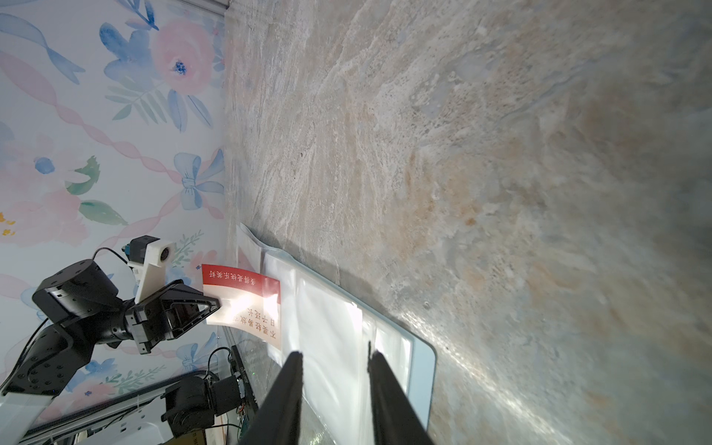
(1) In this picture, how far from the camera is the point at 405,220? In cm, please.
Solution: 18.2
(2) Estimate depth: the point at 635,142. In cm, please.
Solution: 9.3
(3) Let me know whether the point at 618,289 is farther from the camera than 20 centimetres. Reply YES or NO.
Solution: NO
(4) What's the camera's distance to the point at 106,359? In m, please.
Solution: 0.688
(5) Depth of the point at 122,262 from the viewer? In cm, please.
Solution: 62.5
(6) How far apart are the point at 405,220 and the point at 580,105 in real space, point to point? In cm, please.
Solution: 10.4
